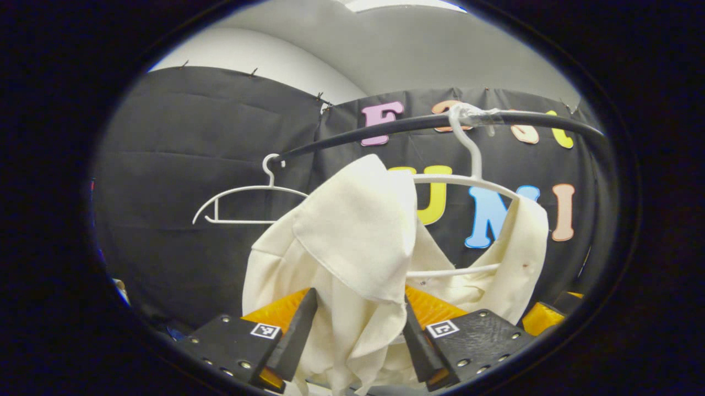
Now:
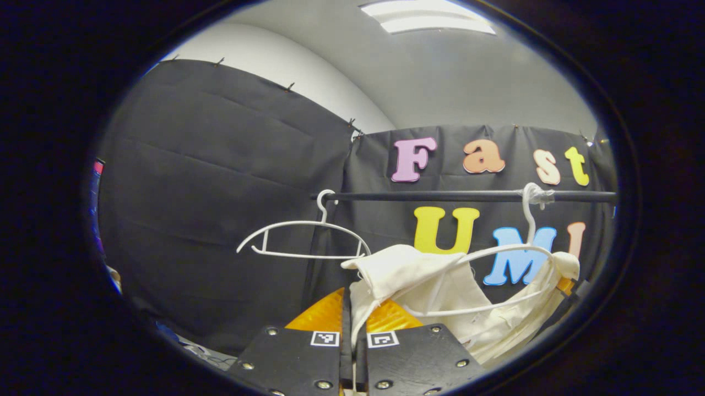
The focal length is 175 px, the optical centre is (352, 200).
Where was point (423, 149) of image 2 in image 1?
[391, 113]
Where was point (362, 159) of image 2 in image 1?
[332, 129]
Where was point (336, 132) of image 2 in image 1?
[303, 106]
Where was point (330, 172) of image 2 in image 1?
[300, 146]
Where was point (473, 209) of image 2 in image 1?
[445, 166]
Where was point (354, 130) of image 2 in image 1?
[323, 102]
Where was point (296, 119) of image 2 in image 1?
[261, 100]
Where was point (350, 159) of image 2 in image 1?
[320, 130]
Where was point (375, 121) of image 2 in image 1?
[347, 94]
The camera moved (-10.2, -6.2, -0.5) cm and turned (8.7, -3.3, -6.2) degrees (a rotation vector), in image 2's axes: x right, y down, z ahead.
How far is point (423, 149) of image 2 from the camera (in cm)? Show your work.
Same point in image 1: (391, 113)
Lens distortion: too large to triangulate
Estimated depth ≈ 100.7 cm
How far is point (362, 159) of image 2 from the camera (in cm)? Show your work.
Same point in image 1: (332, 129)
Lens distortion: too large to triangulate
Estimated depth ≈ 125.3 cm
